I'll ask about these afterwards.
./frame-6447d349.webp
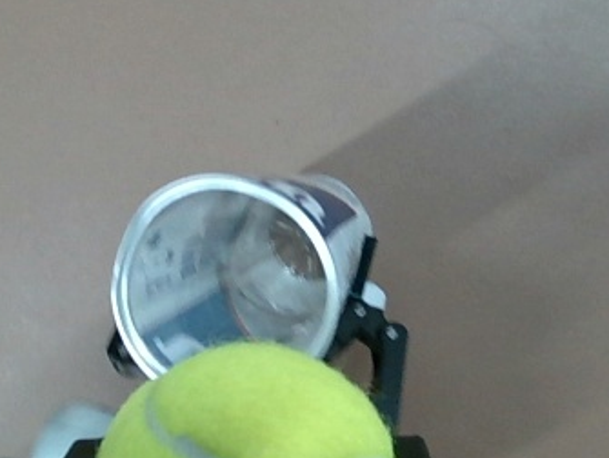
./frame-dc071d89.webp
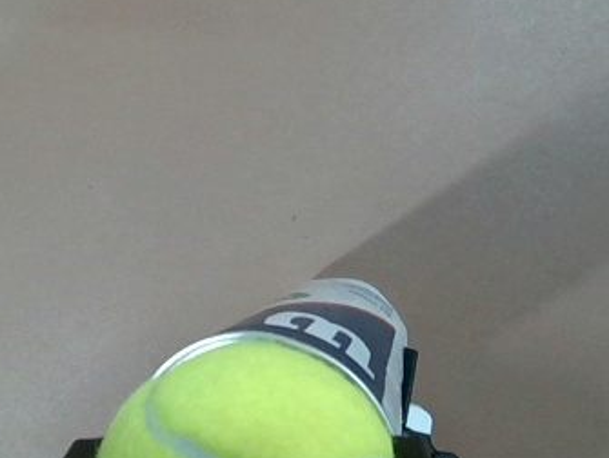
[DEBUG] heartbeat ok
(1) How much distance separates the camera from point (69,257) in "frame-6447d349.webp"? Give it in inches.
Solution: 17.8
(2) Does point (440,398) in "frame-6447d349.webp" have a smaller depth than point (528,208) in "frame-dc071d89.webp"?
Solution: No.
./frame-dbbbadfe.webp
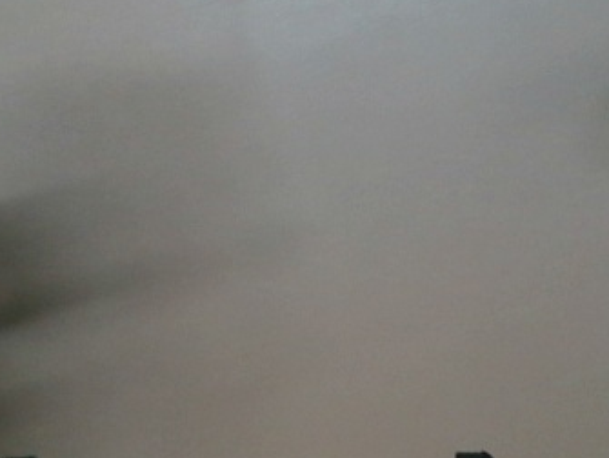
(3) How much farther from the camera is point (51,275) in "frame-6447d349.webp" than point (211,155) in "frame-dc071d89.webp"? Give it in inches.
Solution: 2.3
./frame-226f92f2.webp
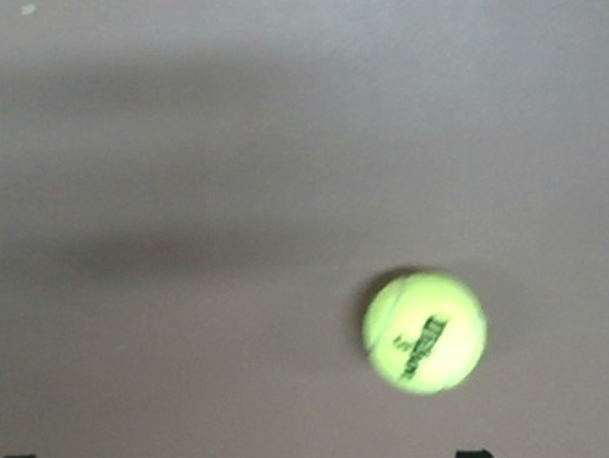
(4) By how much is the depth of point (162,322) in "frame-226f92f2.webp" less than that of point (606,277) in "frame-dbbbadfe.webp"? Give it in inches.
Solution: 3.3
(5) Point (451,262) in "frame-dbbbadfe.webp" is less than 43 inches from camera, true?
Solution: Yes.
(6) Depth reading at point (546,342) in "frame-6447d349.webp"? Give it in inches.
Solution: 16.8
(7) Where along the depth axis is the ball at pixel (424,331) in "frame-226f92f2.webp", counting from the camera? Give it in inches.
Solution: 15.1
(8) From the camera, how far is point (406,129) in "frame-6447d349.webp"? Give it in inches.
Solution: 16.6
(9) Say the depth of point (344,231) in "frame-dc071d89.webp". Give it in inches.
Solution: 15.3
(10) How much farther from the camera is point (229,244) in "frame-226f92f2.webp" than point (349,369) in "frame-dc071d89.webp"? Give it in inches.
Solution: 9.1
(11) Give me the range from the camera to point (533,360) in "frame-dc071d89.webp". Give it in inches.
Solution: 15.1
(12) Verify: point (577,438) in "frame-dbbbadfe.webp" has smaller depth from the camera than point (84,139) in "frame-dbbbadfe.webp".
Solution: No.
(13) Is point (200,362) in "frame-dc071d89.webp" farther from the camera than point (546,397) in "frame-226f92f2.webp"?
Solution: No.
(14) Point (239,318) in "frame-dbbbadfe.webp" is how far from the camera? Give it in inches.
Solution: 19.3
